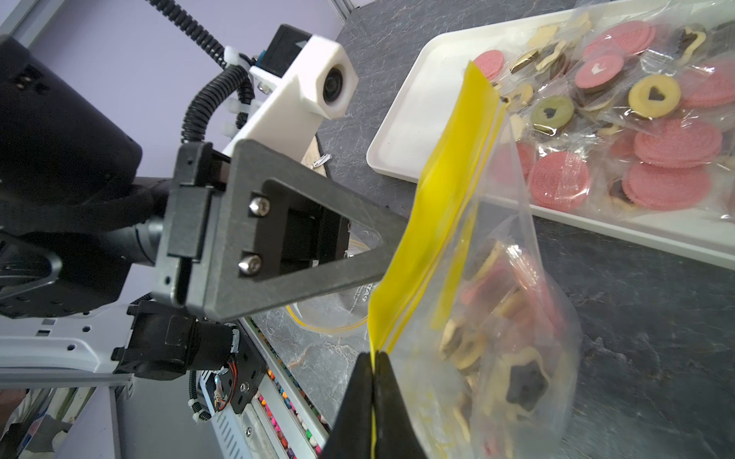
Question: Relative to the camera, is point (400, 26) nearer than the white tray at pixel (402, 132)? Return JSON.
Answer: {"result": false}

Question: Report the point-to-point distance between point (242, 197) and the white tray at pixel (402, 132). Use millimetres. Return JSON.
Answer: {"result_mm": 326}

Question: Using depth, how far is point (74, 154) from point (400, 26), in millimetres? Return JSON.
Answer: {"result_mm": 571}

